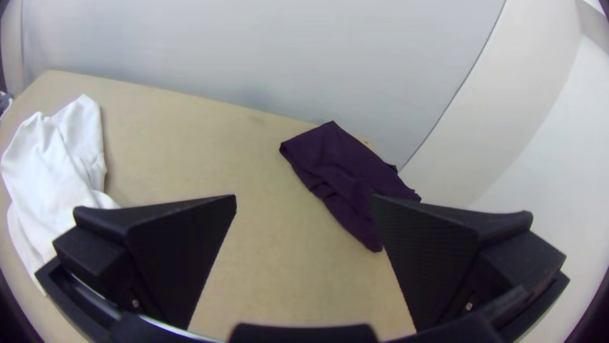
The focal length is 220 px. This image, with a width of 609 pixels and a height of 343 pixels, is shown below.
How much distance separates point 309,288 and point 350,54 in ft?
1.674

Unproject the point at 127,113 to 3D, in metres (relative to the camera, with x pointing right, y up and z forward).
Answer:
(-0.389, 0.071, 0.357)

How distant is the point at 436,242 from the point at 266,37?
0.515m

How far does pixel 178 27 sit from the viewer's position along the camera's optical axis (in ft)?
1.334

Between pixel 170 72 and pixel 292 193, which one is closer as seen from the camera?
pixel 292 193

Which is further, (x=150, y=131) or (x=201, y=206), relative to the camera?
(x=150, y=131)

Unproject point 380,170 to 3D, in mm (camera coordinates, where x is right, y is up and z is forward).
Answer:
(152, -50, 416)

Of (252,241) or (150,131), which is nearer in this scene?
(252,241)

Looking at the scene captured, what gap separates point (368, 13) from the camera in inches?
17.26

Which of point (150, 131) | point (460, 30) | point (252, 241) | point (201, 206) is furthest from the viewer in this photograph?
point (460, 30)

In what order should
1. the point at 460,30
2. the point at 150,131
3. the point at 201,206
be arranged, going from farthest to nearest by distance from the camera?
the point at 460,30, the point at 150,131, the point at 201,206

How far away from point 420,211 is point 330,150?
1.213 feet

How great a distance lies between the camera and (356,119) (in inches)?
25.46

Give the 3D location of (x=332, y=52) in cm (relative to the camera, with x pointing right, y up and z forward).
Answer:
(6.9, 23.2, 50.4)

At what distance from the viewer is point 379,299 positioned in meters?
0.265

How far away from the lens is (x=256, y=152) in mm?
417

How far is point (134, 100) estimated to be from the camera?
1.281ft

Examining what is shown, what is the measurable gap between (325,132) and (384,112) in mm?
271

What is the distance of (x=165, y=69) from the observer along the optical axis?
1.532 ft

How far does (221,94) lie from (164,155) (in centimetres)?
26.2

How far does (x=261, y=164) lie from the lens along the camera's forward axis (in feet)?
1.307

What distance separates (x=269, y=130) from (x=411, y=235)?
43.1 cm

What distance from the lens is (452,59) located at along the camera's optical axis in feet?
1.714
